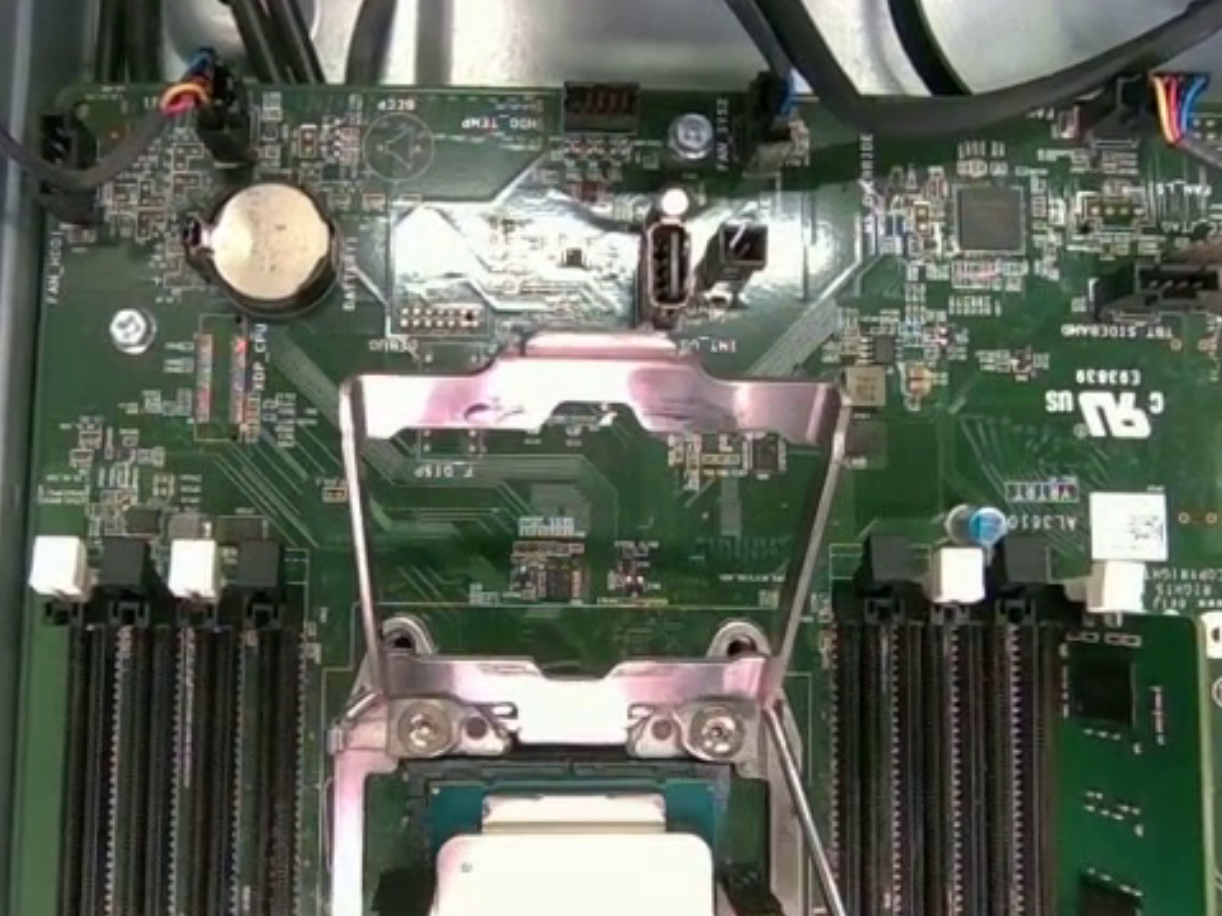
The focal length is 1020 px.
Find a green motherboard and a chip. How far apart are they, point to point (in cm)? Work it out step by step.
Green motherboard: at (1070, 325), depth ≈ 17.2 cm
Chip: at (991, 215), depth ≈ 17.3 cm
Difference across the image ≈ 2.3 cm
Depth difference = 17.3 − 17.2 = 0.1 cm
Total distance = √(difference across the image² + depth difference²) = √(2.3² + 0.1²) = 2.3 cm
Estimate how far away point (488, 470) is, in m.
0.17
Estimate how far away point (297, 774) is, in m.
0.16
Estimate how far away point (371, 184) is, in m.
0.17
